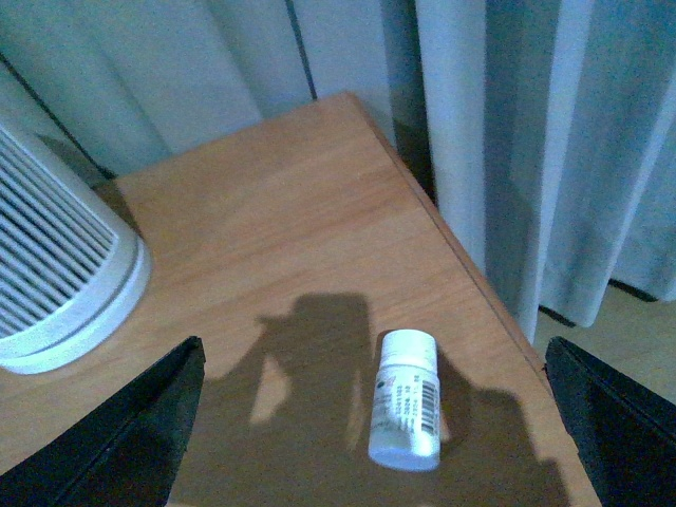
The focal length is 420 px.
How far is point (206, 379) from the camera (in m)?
0.248
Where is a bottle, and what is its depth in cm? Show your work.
Position in the image: (407, 410)
Opposite edges: (402, 471), (413, 329)
Size in pixels = sqrt((413 - 402)^2 + (471 - 329)^2) = 142 px
Actual size: about 6.2 cm
Depth = focal length * actual size / size in pixels = 420 * 6.2 / 142 = 18.3 cm
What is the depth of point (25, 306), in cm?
25.6
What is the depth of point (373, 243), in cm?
28.6
